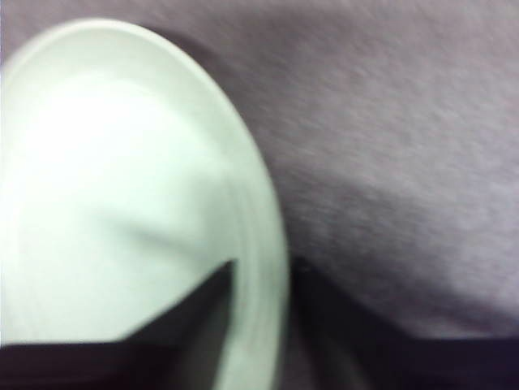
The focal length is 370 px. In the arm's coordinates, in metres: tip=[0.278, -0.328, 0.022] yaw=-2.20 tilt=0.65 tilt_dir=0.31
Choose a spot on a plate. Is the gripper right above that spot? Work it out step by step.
Plate: at (122, 162)
Where the gripper would land: (265, 270)
Error right in the picture ≈ -0.064 m
Error up in the picture ≈ 0.042 m
Picture right, in the arm's axes = (cos(yaw), sin(yaw)) = (cos(-2.20), sin(-2.20)) = (-0.589, -0.808)
Picture up, in the arm's axes = (-sin(yaw), cos(yaw)) = (0.808, -0.589)
Move = error right · picture right + error up · picture up = -0.064 · (-0.589, -0.808) + 0.042 · (0.808, -0.589) = (0.072, 0.027) m
Target = tip + move = (0.278, -0.328) + (0.072, 0.027) = (0.350, -0.301) m
Distance to move = √(0.072² + 0.027²) = 0.077 m
Lined up (within 0.02 m)? 0.077 ≥ 0.02, so no
